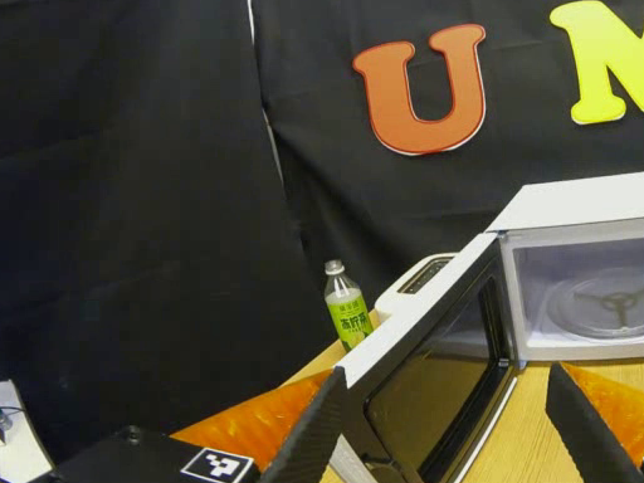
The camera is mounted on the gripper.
Tell me the distance between point (416, 99) and the green bottle located at (346, 316). Answer in centimetres. Round it.
roughly 51 centimetres
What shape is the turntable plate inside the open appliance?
Round
Estimate the distance between the camera and point (416, 99). Answer in centimetres. Round it.
Close to 76 centimetres.
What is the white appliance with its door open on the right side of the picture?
It is a microwave oven.
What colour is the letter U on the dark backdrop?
Orange
How far from the camera would you say the green bottle located at (346, 316) is? Answer in centimetres. Round it.
It's 60 centimetres away.
